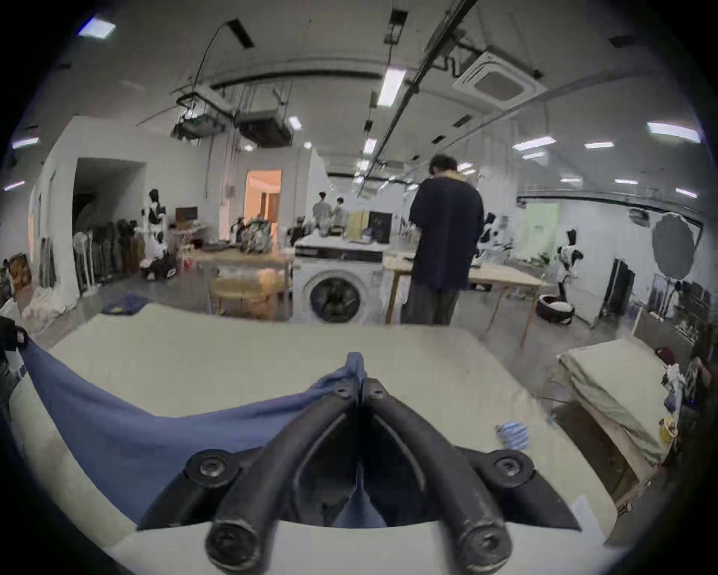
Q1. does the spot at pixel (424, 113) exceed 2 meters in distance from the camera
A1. Yep

